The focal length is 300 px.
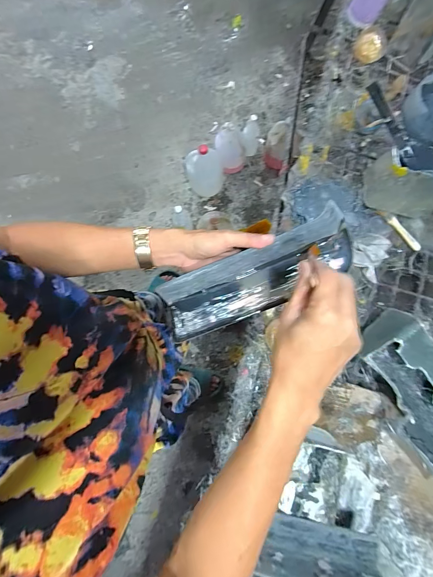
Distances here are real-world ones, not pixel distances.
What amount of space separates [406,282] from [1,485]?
0.785m

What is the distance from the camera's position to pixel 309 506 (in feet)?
1.800

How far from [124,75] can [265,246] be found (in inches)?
65.75

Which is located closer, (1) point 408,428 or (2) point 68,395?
(2) point 68,395

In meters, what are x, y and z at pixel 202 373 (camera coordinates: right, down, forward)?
(-0.057, 0.363, 1.370)

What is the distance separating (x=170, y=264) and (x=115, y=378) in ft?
0.504

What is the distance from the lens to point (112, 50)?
1518 mm

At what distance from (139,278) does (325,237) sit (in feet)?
3.771

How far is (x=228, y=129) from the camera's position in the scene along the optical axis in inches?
48.01

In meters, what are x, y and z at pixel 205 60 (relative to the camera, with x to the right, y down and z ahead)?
(-0.058, -1.258, 1.494)

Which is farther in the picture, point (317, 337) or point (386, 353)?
point (386, 353)

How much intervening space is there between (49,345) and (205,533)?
0.224 meters

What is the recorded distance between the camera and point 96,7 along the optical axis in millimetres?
1507

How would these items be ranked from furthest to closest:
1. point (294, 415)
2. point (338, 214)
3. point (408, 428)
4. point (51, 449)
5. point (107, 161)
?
point (107, 161)
point (408, 428)
point (338, 214)
point (294, 415)
point (51, 449)

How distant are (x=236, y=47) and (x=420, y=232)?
1.462 m

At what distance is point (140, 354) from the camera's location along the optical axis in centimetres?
40.9

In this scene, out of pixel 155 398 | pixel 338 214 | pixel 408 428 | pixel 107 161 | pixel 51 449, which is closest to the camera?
pixel 51 449

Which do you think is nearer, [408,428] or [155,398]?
[155,398]

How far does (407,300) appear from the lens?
0.696 meters

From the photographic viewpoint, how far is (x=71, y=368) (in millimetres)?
281

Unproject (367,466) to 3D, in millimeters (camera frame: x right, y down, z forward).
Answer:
(324, 372, 663)

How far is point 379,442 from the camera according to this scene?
2.190ft

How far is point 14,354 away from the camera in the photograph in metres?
0.240
